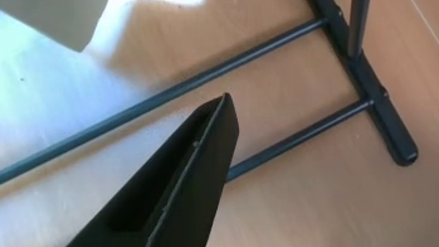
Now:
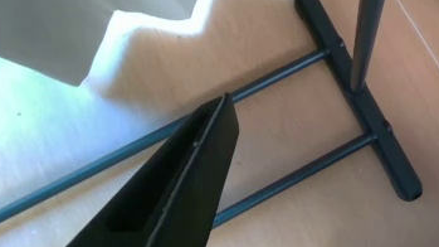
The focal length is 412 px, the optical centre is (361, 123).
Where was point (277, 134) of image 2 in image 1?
[275, 100]
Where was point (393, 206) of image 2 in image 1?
[389, 170]
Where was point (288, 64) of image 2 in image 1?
[287, 32]
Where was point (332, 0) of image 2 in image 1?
out of view
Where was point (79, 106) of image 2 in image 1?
[82, 71]
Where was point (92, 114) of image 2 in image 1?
[94, 79]
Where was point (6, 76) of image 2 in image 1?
[10, 42]
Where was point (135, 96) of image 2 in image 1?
[136, 62]
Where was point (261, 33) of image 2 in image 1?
[260, 3]
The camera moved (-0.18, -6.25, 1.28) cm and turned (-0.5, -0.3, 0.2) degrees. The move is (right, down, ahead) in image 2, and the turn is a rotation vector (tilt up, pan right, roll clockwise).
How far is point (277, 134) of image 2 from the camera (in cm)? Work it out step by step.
Match in image 1: (275, 100)
Lens distortion: small
Without the rotation = (275, 100) rotated by (0.5, 0.3, -0.2) degrees = (277, 97)
Shift in y = 97 - 134 = -37 px
Pixels from centre = 97 - 123 = -26 px
Depth = (focal length * move down - pixels from centre * move ahead) / shift = (412 * (-6.25) - (-26) * 1.28) / (-37) = (-2575 - (-33.28)) / (-37) = -2541.72 / (-37) = 68.7 cm
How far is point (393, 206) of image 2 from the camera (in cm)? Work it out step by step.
Match in image 1: (389, 170)
Lens distortion: small
Without the rotation = (389, 170) rotated by (0.5, 0.3, -0.2) degrees = (391, 166)
Shift in y = 166 - 206 = -40 px
Pixels from centre = 166 - 123 = 43 px
Depth = (focal length * move down - pixels from centre * move ahead) / shift = (412 * (-6.25) - 43 * 1.28) / (-40) = (-2575 - 55.04) / (-40) = -2630.04 / (-40) = 65.8 cm
